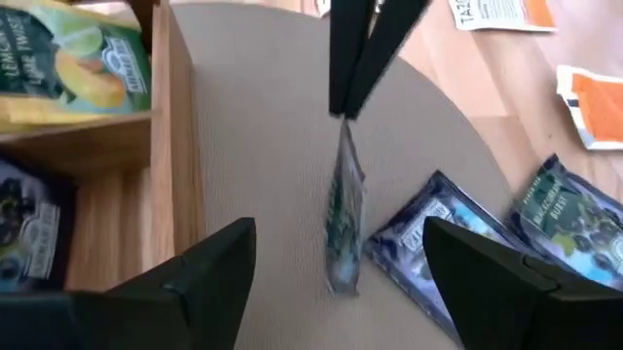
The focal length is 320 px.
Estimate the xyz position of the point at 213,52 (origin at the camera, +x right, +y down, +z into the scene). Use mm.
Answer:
(-71, -90, 223)

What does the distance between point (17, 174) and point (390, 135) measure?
0.610ft

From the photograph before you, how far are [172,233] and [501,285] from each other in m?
0.104

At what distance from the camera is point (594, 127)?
0.202 m

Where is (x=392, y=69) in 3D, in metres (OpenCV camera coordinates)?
(0.056, -0.077, 0.223)

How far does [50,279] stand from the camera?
5.32 inches

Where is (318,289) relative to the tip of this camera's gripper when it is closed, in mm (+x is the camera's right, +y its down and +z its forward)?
(-8, 35, 44)

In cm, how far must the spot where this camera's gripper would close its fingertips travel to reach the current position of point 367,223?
6.4

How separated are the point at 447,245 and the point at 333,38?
0.068 meters

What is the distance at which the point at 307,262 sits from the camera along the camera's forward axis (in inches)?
6.24

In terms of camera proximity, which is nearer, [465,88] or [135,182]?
[135,182]

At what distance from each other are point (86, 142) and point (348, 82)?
0.411 feet

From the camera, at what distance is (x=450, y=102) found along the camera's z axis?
0.698 feet

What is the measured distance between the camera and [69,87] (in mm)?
141

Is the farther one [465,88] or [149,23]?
[465,88]

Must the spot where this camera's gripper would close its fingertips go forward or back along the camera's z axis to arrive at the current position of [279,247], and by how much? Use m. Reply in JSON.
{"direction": "forward", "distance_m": 0.052}

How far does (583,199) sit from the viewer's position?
7.11 inches

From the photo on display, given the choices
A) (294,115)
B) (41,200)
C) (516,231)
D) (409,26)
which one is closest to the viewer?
(409,26)

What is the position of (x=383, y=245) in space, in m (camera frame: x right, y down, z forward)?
(0.035, 0.035, 0.162)

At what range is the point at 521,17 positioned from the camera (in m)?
0.257

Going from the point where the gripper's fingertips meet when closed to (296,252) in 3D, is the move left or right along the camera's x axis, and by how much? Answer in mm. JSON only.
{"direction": "left", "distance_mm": 19}

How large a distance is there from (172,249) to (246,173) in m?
0.074

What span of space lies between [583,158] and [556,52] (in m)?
0.099

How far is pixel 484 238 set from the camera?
0.084 metres

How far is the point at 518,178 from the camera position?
189 mm

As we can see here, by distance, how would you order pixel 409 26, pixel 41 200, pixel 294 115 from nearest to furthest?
pixel 409 26 → pixel 41 200 → pixel 294 115

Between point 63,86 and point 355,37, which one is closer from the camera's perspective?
point 355,37
